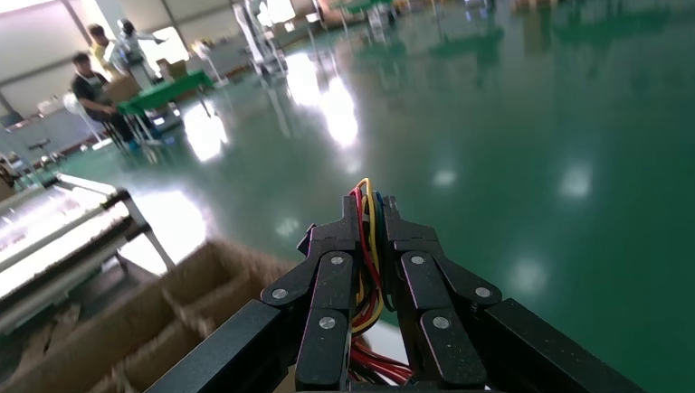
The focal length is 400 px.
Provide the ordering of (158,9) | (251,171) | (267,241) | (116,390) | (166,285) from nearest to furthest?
(116,390) → (166,285) → (267,241) → (251,171) → (158,9)

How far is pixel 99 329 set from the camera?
47.1 centimetres

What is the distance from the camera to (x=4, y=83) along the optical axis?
5818 mm

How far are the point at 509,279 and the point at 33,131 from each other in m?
7.171

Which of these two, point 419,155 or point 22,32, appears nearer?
point 419,155

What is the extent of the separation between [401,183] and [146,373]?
2.161m

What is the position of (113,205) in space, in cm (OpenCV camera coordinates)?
(-65.5, 2.5, 109.0)

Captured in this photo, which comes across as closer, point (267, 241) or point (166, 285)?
point (166, 285)

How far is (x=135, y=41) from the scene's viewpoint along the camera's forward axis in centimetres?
560.1

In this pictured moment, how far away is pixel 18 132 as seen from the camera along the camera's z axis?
5.878m

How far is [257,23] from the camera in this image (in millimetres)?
7443

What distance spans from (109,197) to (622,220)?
6.327 ft

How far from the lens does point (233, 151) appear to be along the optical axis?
3.966 metres

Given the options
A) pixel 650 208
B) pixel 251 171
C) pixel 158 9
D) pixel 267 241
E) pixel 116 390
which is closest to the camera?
pixel 116 390

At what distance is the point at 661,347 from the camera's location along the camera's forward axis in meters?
1.191

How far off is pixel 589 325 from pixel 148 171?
4.186m

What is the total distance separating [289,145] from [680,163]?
2.776 meters

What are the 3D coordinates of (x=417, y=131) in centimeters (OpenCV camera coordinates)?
(54.3, -50.6, 309.3)

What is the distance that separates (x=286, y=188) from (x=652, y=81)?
2.610 meters

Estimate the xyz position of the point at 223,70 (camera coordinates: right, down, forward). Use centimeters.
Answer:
(-245.3, -247.4, 777.1)

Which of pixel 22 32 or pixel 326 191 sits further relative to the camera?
pixel 22 32

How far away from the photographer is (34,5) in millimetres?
5954

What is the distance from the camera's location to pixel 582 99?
2736mm
